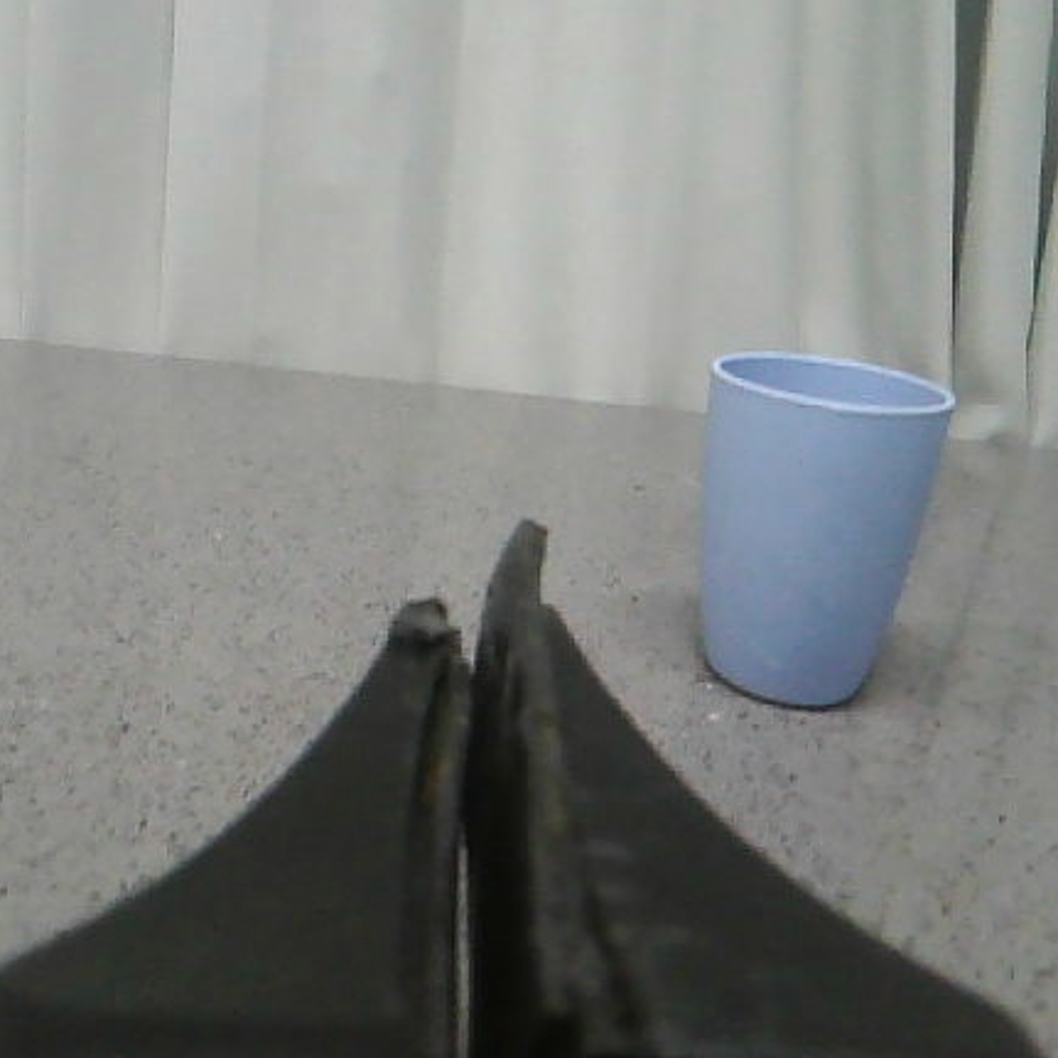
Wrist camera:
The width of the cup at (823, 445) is 7 cm.
